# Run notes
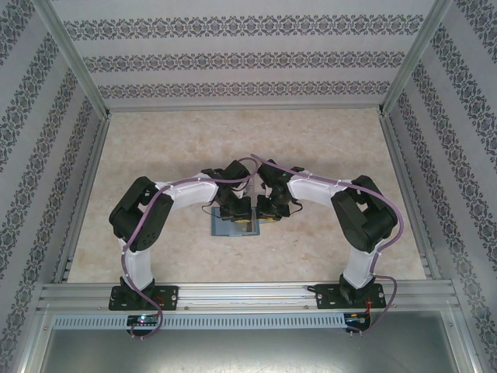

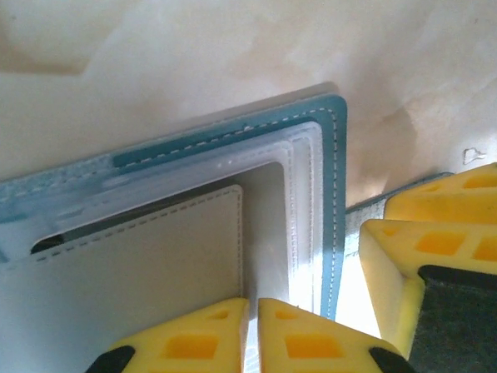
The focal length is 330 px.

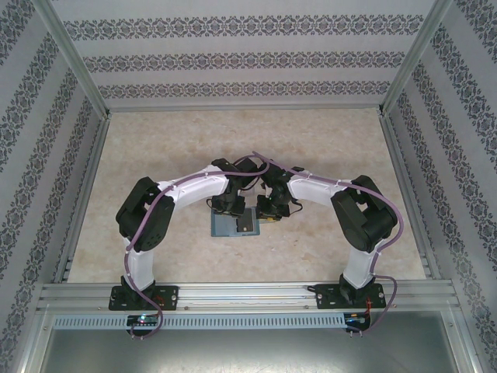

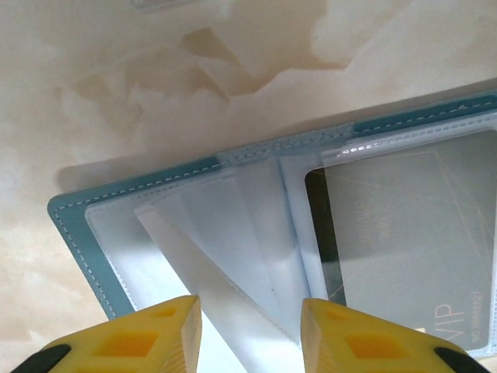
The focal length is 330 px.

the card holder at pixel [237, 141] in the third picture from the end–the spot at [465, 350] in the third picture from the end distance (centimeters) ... 6.5
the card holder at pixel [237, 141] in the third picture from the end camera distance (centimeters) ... 7.7
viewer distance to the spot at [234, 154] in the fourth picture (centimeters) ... 10.3
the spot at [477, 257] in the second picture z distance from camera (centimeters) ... 7.1
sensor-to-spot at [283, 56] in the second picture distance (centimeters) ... 7.4
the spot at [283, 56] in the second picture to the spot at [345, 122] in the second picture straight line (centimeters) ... 2.6
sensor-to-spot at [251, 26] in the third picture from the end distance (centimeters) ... 6.8
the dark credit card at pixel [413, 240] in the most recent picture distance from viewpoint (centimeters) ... 10.7
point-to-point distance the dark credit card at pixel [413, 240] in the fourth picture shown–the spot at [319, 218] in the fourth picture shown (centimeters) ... 3.3
